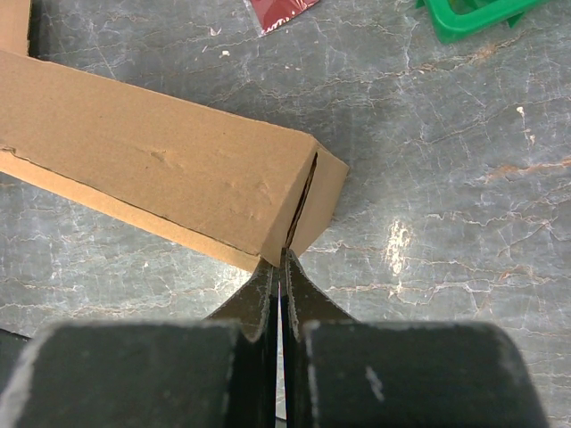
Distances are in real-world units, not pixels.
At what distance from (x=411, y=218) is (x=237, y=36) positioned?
0.237 m

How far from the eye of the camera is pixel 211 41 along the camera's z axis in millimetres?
341

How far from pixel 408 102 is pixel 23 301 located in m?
0.486

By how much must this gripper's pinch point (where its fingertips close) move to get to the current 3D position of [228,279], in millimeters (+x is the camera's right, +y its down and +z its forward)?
(-53, 48, 204)

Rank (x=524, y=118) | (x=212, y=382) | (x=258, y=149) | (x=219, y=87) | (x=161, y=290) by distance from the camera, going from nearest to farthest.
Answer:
1. (x=212, y=382)
2. (x=258, y=149)
3. (x=524, y=118)
4. (x=219, y=87)
5. (x=161, y=290)

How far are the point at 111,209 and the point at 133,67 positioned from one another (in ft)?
0.879

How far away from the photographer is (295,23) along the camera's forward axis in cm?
32.1

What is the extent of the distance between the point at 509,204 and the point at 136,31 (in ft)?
1.293

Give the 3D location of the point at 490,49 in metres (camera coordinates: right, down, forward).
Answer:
(0.170, -0.136, 0.284)

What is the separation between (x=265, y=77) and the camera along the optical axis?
331mm

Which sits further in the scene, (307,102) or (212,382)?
(307,102)

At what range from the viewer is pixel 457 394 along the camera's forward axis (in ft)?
0.098

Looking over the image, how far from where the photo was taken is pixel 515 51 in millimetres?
280

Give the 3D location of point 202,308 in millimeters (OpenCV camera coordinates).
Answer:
(-85, 97, 362)

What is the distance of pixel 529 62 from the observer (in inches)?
10.97

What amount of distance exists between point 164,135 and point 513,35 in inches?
11.40

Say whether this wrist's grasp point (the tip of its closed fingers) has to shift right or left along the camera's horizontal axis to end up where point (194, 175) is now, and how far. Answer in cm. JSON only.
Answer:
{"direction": "left", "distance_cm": 3.7}

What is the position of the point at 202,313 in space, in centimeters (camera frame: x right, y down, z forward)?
(-8.5, 10.3, 36.3)

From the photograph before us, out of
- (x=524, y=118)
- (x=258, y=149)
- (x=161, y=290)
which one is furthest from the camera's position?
(x=161, y=290)

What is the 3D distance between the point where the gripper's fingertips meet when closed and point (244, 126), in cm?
6.2

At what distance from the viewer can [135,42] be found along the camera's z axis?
1.186 feet

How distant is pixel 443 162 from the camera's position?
299 millimetres

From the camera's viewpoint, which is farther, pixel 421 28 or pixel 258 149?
pixel 421 28

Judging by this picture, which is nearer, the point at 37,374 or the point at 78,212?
the point at 37,374

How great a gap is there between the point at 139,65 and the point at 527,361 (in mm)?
460

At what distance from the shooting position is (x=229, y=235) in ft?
0.449

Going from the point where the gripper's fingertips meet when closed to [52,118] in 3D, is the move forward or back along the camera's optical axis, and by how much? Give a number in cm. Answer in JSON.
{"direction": "forward", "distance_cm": 3.1}
